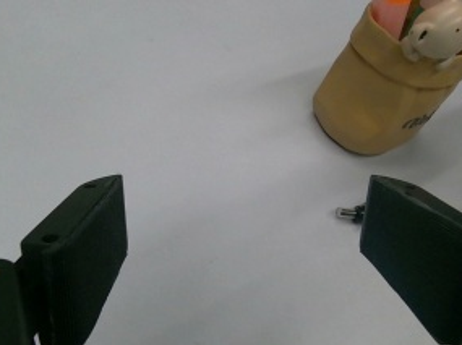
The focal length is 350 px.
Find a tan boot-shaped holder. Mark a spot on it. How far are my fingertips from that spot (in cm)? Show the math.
Where the fingertips would meet: pixel (253, 200), depth ≈ 11.2 cm
Tan boot-shaped holder: pixel (383, 93), depth ≈ 20.4 cm
Ahead = object depth − fingertip depth = 20.4 − 11.2 = 9.2 cm
Right of the fingertips ≈ 8.4 cm
Down from the fingertips ≈ -6.1 cm
Distance = √(ahead² + right² + down²) = √(9.2² + 8.4² + (-6.1)²) = 13.9 cm
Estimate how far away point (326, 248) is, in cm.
20.1
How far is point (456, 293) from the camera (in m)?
0.07
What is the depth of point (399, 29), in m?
0.19
